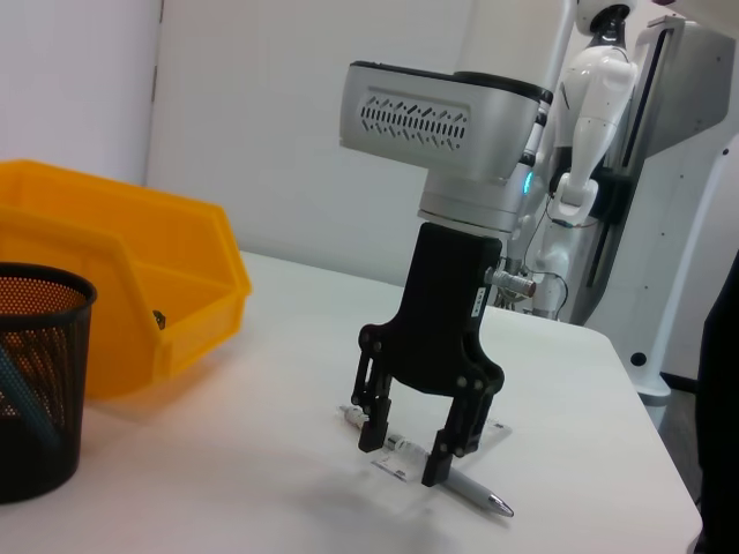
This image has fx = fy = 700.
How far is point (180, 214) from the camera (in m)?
0.56
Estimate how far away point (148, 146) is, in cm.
92.7
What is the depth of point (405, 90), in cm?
34.3
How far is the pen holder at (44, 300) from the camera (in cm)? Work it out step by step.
Actual span ≈ 12.3 cm
Edges: (48, 268), (48, 491)
Apparent span = 491 - 268 = 223 px
Depth = focal length · actual span / apparent span = 700 · 12.3 / 223 = 38.6 cm
